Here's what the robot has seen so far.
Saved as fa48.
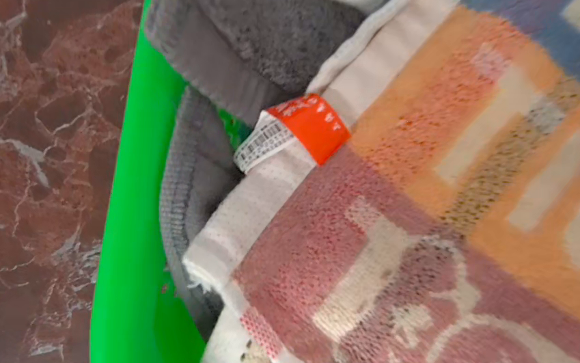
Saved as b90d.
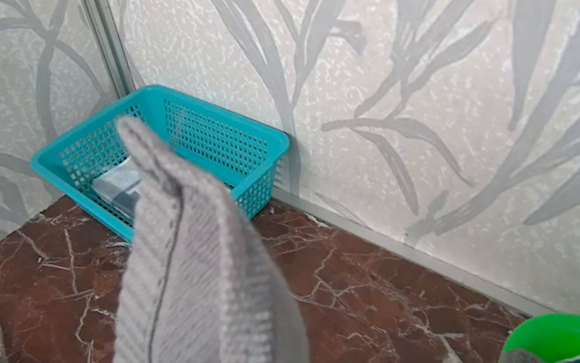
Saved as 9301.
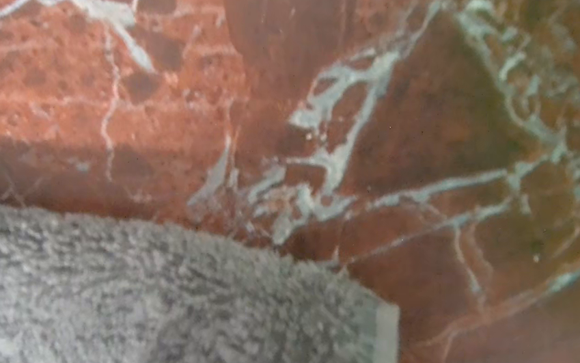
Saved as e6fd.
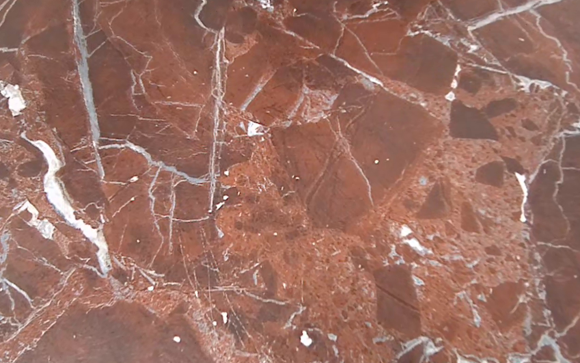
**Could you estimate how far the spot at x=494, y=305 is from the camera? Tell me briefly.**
I'd estimate 22.2 centimeters.

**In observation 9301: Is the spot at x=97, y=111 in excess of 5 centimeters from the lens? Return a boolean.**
True

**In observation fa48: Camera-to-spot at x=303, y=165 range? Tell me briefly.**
Looks like 15.7 centimeters.

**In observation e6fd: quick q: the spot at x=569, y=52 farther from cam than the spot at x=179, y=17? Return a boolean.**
False

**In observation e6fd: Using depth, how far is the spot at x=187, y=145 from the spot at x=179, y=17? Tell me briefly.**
I get 11.4 centimeters.

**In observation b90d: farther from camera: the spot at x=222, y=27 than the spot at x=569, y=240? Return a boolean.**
True

